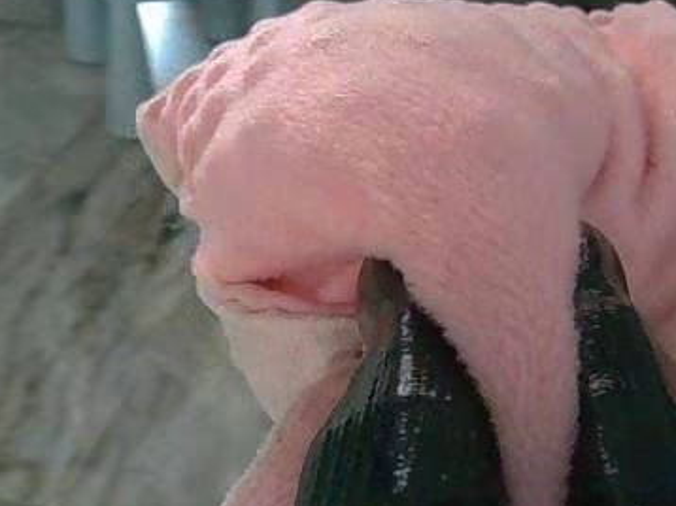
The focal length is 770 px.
How far does pixel <57, 450> lie from the point of view of this shot, in millimetres? Number only.
955
Pixel <304, 125> is how far from the camera, in millimetres? Number only.
91
is pixel <539, 376> closer than 40 millimeters to the camera
no
Work out how far pixel <57, 450> is from pixel <280, 435>. Answer in millimetres. Number only.
949
Between pixel <312, 116> and pixel <474, 314>, which is nearer the lens?
pixel <474, 314>
So how far away from us is pixel <280, 435> in this picture, in millimetres? Number only.
84
